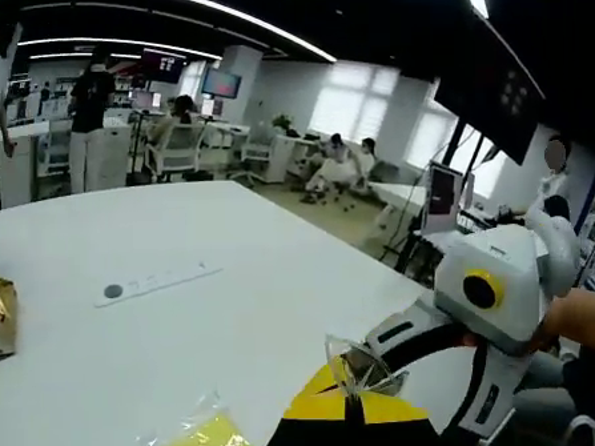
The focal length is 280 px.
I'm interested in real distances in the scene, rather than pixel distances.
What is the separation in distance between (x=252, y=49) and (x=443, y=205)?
661.6 cm

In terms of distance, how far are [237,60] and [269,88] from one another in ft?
3.551

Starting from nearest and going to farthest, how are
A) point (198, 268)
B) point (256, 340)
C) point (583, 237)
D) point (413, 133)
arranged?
point (256, 340) < point (198, 268) < point (583, 237) < point (413, 133)

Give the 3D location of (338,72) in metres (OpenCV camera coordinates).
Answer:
(0.703, -3.141, 5.227)

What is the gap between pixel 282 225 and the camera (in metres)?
0.925

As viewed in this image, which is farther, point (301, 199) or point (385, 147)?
point (385, 147)

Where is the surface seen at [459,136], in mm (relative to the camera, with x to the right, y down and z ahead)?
(571, -337, 873)

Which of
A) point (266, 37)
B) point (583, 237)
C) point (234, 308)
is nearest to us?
point (234, 308)

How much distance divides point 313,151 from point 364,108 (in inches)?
55.20

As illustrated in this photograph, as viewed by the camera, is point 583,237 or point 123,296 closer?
point 123,296

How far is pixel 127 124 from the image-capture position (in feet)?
8.429

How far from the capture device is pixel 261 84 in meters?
6.313

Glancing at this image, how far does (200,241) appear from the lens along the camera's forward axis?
2.284 feet

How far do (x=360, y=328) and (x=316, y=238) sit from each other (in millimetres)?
403

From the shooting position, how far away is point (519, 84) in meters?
0.682

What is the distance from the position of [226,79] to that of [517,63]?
349.0 cm

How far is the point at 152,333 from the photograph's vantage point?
384mm

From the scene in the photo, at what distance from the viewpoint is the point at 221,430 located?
0.235m

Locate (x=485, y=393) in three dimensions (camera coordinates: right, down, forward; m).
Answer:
(0.106, 0.098, 0.114)

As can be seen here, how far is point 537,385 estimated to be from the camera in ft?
2.255

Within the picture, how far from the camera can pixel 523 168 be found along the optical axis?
3.386 meters

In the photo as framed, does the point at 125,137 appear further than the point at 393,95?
No

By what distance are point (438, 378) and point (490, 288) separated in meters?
0.414
